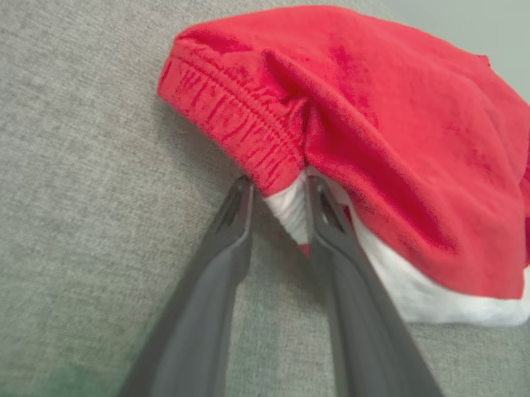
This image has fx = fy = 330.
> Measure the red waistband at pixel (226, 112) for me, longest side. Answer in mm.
56 millimetres
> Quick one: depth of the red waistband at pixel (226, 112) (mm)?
101 millimetres
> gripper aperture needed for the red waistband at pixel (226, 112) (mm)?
20 millimetres
